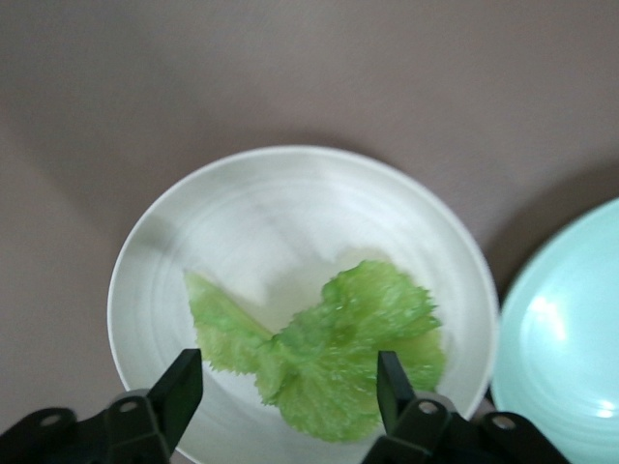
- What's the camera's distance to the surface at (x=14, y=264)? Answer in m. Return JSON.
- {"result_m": 0.245}
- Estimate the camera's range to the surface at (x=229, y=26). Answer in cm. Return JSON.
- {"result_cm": 20.0}
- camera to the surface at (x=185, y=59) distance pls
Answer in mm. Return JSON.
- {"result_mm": 206}
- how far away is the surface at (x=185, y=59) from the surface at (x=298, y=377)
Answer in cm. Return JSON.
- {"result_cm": 20.0}
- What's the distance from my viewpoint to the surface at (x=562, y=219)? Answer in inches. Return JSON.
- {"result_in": 8.6}
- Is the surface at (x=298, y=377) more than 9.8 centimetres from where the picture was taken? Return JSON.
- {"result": true}
